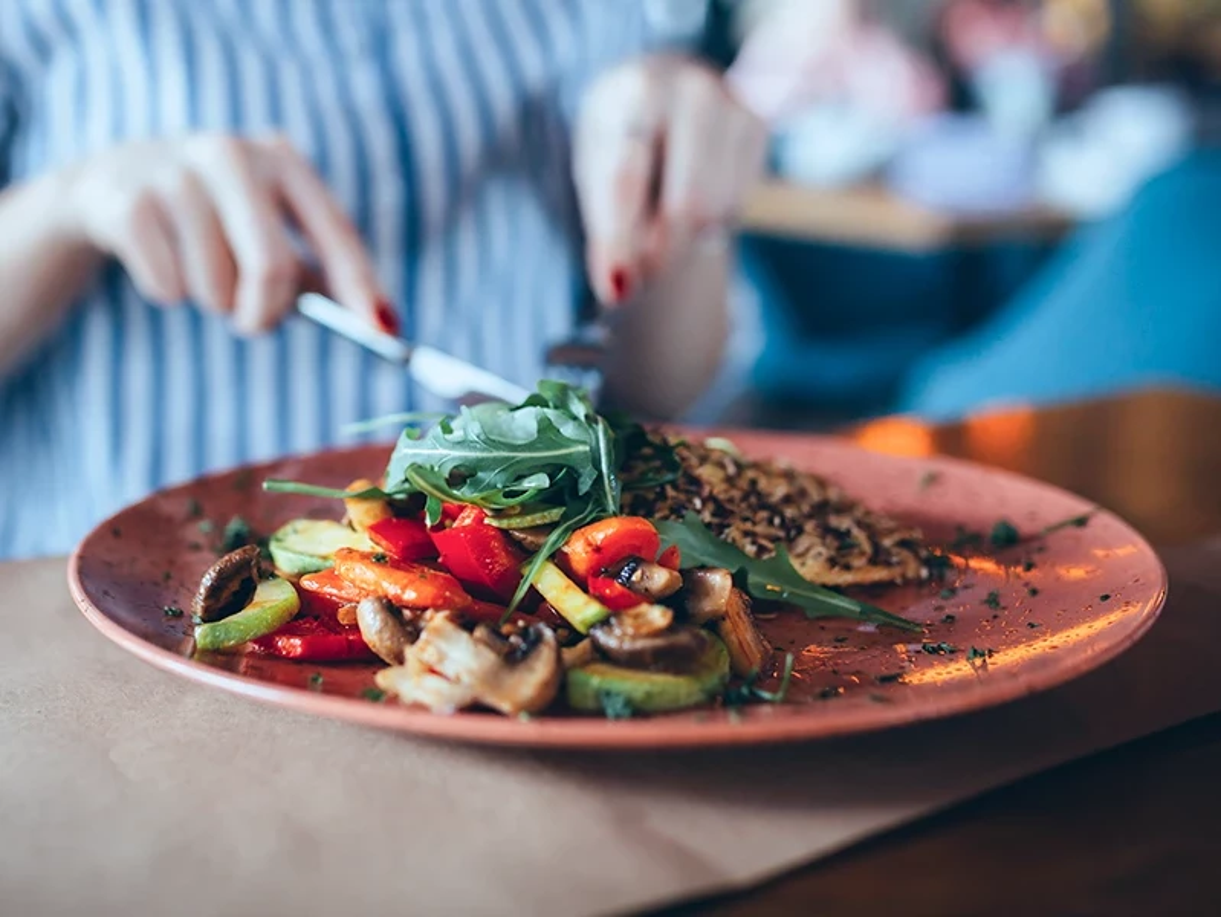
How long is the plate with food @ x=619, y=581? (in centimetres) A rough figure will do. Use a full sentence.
Along its longest axis, the plate with food @ x=619, y=581 measures 28 centimetres.
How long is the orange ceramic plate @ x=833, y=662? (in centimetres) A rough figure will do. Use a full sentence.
Along its longest axis, the orange ceramic plate @ x=833, y=662 measures 28 centimetres.
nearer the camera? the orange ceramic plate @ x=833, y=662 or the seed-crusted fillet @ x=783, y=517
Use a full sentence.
The nearer to the camera, of the orange ceramic plate @ x=833, y=662 and the seed-crusted fillet @ x=783, y=517, is the orange ceramic plate.
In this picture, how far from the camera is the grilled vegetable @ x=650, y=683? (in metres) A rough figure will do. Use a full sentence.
The range from the camera to the grilled vegetable @ x=650, y=683 is 0.40 metres.
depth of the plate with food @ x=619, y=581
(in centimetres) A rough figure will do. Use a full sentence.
The plate with food @ x=619, y=581 is at a depth of 45 centimetres.
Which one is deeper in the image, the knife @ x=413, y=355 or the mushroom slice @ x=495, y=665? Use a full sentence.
In this photo, of the mushroom slice @ x=495, y=665 and the knife @ x=413, y=355, the more distant one is the knife.
